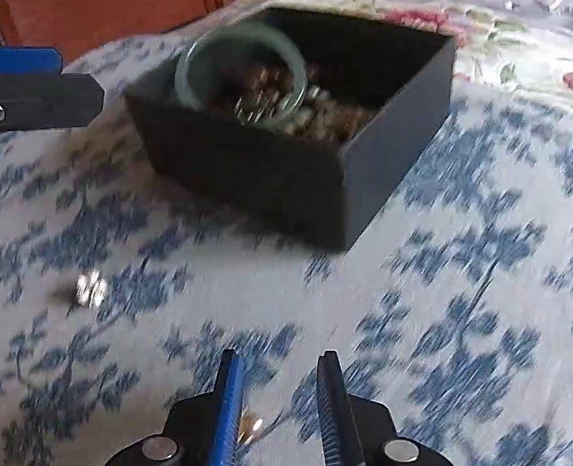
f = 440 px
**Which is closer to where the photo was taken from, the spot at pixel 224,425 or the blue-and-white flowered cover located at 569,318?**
spot at pixel 224,425

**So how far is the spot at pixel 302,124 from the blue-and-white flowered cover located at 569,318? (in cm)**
15.4

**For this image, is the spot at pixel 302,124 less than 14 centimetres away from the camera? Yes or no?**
no

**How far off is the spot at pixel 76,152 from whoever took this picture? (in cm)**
27.3

